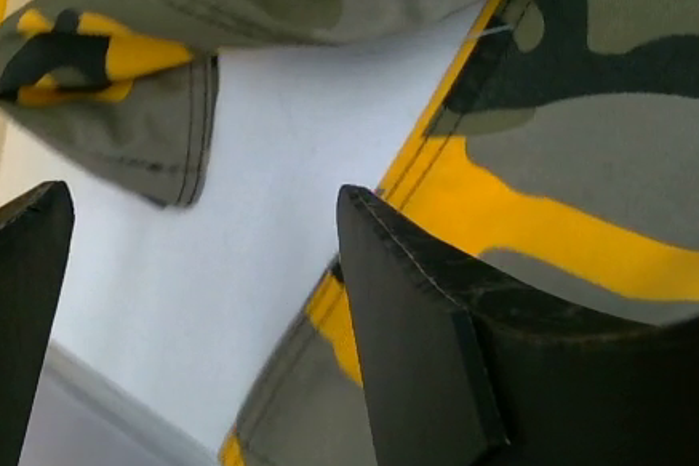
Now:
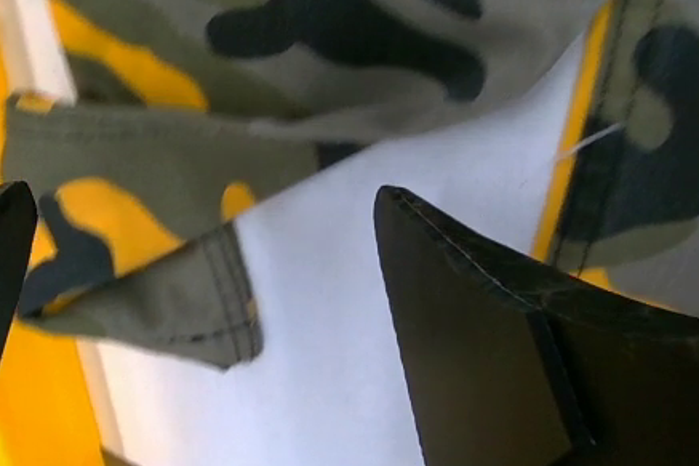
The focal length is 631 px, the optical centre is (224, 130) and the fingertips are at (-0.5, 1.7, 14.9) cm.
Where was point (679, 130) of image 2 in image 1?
[545, 41]
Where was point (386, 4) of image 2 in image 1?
out of view
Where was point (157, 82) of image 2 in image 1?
out of view
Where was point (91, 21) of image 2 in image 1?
out of view
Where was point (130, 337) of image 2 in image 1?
[95, 149]
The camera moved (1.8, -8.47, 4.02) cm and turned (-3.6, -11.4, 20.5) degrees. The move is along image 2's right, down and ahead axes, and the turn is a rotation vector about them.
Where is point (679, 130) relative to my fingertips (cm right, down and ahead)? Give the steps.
In image 1: (545, 41)
Lens distortion: small
With the camera's turn undone = (545, 41) rotated by (3.6, 11.4, -20.5) degrees = (658, -161)
Disparity in y = -161 - 130 = -291 px
Pixels from centre = -161 - 130 = -291 px
Depth = (focal length * move down - pixels from centre * move ahead) / disparity = (631 * (-8.47) - (-291) * 4.02) / (-291) = (-5344.57 - (-1169.82)) / (-291) = -4174.75 / (-291) = 14.3 cm
Right of the camera ~ 10.5 cm
Down from the camera ~ 0.0 cm
From the fingertips = (right, down, depth) - fingertips = (10.5, 0.0, 14.3) - (-0.5, 1.7, 14.9) = (11.0, -1.7, -0.6) cm
Between the fingers? no
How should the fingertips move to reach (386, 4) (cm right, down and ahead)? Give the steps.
In image 1: out of view, so can't triangulate
Estimated depth ~ 16.8 cm
Right of the camera = (x - centre x) * depth / focal length = (386 - 224) * 16.8 / 631 = 4.3 cm
Down from the camera = (y - centre y) * depth / focal length = (4 - 130) * 16.8 / 631 = -3.4 cm
From the fingertips = (right, down, depth) - fingertips = (4.3, -3.4, 16.8) - (-0.5, 1.7, 14.9) = (4.8, -5.1, 1.9) cm
Between the fingers? no
